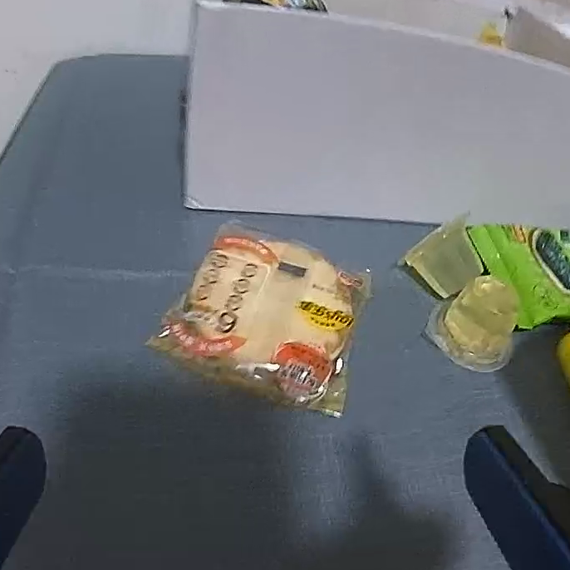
If the white box seen at (393, 123) were pushed directly away from the centre of the photo, which way would it move in the image, right or left? Right.
If the camera were level and pointing due south, would the green snack bag seen at (559, 272) be toward the west or east? West.
